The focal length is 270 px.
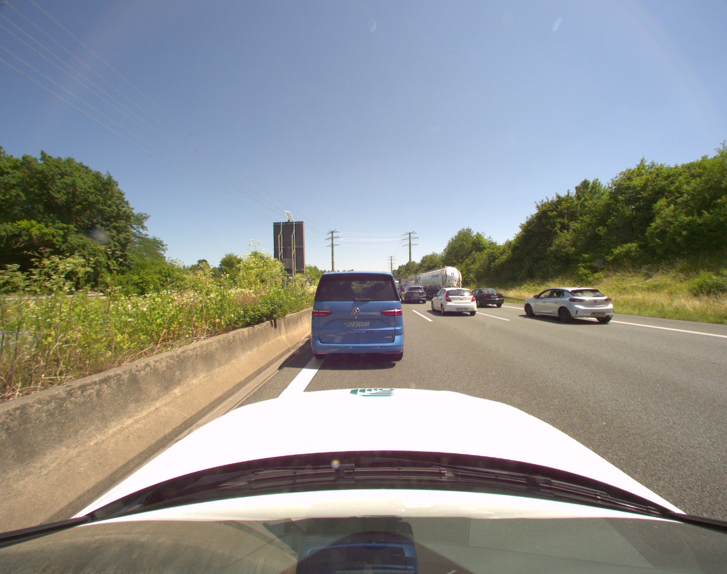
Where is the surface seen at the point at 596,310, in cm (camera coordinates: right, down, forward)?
(867, 93, 1035)

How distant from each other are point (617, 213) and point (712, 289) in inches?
574

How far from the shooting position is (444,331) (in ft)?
30.0

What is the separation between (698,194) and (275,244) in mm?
28395

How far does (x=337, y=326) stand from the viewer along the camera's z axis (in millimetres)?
5158

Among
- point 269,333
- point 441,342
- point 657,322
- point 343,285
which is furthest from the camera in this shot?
point 657,322

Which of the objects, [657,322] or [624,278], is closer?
[657,322]

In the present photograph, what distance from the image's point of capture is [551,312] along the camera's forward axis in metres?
11.9

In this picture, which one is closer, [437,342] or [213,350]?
[213,350]

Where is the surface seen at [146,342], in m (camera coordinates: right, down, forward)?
(-2.93, 0.75, 3.60)

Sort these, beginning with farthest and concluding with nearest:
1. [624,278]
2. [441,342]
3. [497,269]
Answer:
[497,269]
[624,278]
[441,342]

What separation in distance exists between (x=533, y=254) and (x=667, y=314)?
2505 centimetres

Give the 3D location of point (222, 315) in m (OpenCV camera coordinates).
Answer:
(-2.43, 0.50, 4.52)

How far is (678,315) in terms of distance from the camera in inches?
468

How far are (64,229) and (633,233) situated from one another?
62873mm

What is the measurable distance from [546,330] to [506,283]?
107 feet

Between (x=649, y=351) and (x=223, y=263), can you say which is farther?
(x=223, y=263)

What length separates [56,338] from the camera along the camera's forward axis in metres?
2.28

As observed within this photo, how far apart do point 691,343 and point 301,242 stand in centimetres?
1207

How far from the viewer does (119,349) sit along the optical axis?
287 centimetres

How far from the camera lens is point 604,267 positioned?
79.1 feet

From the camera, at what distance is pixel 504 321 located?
38.7ft

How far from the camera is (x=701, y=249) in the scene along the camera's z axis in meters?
18.0
